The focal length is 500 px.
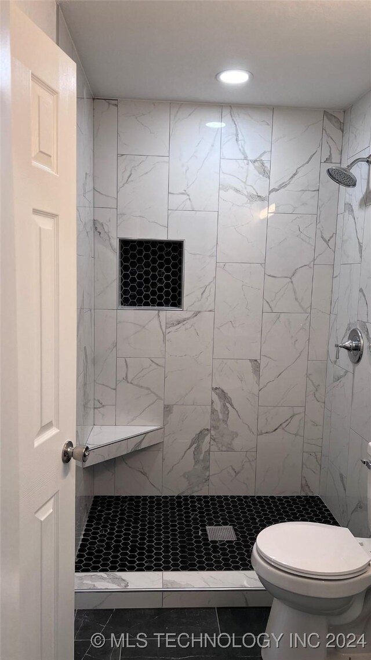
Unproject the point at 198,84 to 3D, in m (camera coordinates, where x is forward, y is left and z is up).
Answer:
(2.63, -0.07, 1.30)

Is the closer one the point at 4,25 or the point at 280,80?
the point at 4,25

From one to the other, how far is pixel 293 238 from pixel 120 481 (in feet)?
6.16

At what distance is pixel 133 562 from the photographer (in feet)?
8.04

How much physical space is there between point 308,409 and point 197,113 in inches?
76.9

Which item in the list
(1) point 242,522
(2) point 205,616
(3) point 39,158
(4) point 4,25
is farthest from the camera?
(1) point 242,522

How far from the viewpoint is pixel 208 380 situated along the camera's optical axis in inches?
124

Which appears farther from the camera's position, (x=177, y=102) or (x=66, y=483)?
(x=177, y=102)

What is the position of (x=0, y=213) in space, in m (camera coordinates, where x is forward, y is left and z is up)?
(1.03, 0.38, 0.24)

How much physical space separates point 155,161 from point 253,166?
593 mm

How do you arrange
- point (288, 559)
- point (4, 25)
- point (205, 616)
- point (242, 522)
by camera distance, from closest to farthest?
point (4, 25), point (288, 559), point (205, 616), point (242, 522)

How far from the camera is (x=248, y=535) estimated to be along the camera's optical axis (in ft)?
9.00

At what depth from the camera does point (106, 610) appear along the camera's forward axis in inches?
86.9

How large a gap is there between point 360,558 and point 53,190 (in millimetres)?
1648

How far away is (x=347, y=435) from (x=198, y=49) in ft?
6.89

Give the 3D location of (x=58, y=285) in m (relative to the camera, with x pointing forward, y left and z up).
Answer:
(1.38, 0.35, 0.12)

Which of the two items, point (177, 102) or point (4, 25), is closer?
point (4, 25)

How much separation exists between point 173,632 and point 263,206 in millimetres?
2304

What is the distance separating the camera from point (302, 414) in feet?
10.5

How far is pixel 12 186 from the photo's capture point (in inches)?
41.9

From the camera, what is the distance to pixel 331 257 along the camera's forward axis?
311 centimetres

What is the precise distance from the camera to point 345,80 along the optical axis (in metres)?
2.51

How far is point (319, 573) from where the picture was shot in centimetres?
174
